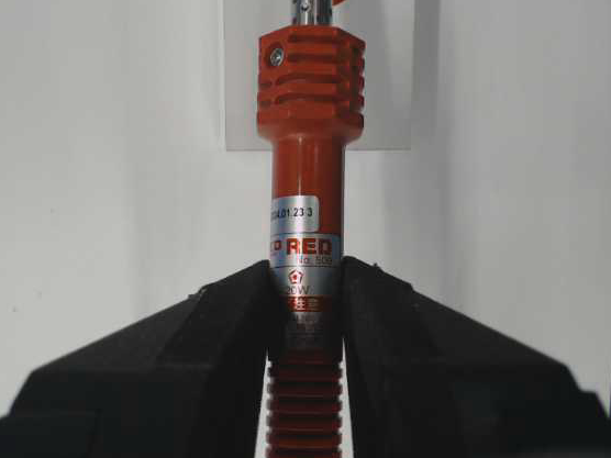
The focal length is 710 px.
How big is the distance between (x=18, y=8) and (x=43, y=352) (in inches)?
4.03

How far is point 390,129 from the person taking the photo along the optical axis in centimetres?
21.9

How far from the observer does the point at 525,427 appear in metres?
0.07

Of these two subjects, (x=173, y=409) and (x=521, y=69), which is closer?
(x=173, y=409)

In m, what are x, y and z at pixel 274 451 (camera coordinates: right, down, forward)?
(-0.007, 0.047, 0.150)

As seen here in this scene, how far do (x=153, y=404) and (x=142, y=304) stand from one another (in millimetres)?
154

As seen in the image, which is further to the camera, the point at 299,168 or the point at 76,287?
the point at 76,287

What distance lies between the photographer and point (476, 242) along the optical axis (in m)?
0.24

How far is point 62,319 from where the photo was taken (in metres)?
0.22

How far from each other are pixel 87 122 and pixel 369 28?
8.9cm

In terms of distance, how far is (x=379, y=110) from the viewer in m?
0.22

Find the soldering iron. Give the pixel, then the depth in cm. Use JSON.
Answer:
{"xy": [308, 81], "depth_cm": 15.4}

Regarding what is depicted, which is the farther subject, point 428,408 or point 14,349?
point 14,349

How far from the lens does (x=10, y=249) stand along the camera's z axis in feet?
0.71

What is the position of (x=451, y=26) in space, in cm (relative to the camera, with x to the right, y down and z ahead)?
(4.6, -6.4, 23.0)

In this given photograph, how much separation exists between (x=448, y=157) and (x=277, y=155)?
0.312 ft

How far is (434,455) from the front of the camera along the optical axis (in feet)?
0.23

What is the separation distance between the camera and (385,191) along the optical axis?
0.768ft
